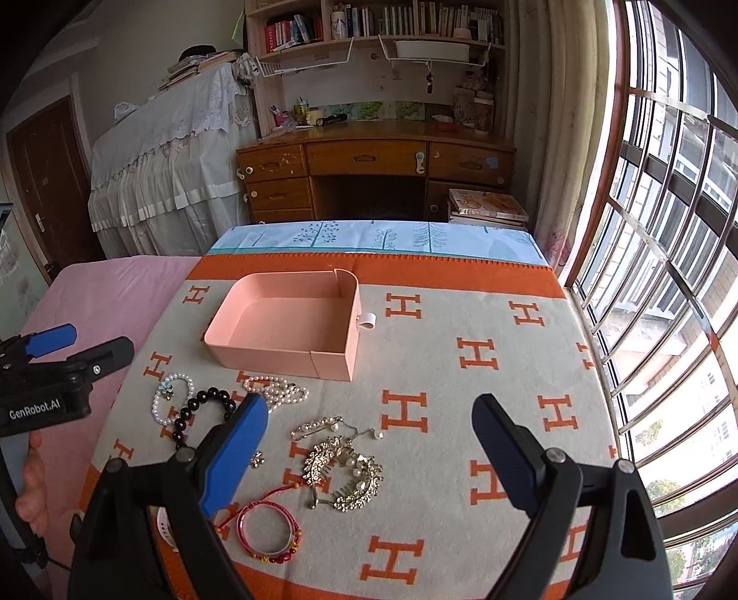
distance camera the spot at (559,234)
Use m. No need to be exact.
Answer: 0.61 m.
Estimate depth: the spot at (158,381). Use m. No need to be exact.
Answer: 0.30 m.
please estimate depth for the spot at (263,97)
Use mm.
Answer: 1038 mm.
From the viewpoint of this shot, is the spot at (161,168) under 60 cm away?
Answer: No.
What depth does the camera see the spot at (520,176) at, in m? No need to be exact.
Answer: 0.86 m.
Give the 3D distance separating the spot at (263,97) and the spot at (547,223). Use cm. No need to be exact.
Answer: 141 cm.
